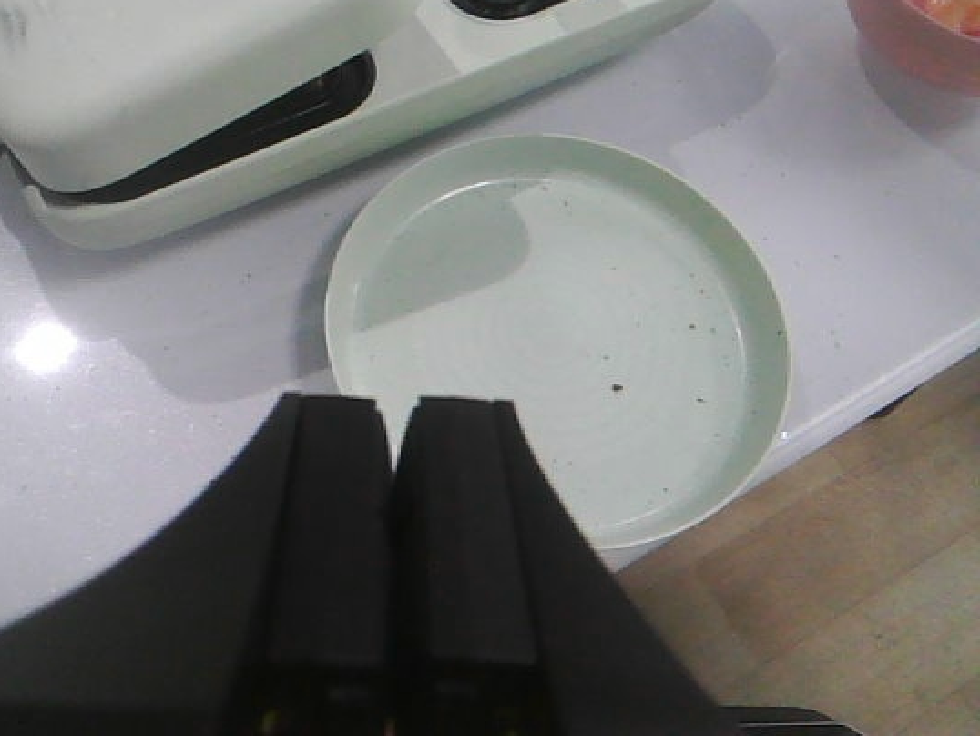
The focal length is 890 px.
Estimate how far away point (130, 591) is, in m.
0.07
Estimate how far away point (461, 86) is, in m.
0.38
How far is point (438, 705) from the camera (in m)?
0.07
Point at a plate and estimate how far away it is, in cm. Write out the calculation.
Position in the image: (549, 272)
Edges: (356, 218), (777, 432)
Size in the image = √((777 - 356)² + (432 - 218)²) = 472 px
Physical size ≈ 18.5 cm
Distance from the camera = focal length · physical size / size in the image = 890 · 18.5 / 472 = 34.9 cm
